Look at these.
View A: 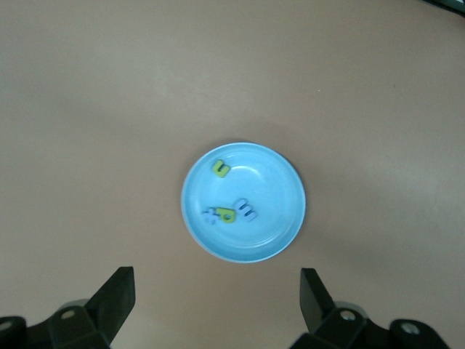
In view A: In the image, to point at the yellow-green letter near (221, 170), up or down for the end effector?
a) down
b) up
b

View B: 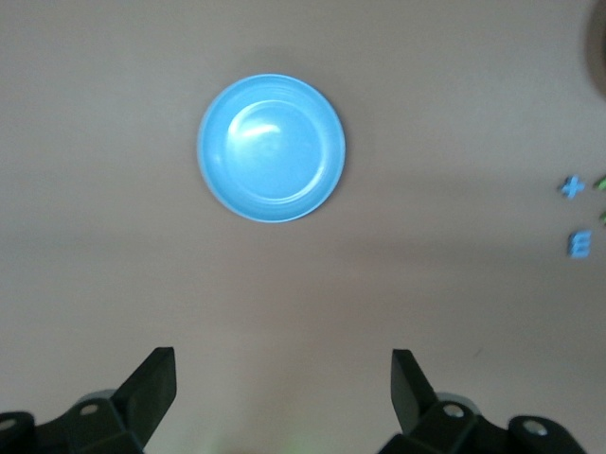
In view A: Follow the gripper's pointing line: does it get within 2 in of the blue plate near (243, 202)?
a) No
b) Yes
b

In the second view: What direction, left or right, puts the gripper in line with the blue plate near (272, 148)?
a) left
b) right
a

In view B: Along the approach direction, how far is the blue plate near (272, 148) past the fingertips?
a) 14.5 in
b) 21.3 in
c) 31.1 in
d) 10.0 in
a

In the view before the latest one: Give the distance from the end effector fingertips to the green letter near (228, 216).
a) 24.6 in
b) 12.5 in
b

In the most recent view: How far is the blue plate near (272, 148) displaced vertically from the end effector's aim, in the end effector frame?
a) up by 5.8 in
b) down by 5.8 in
a

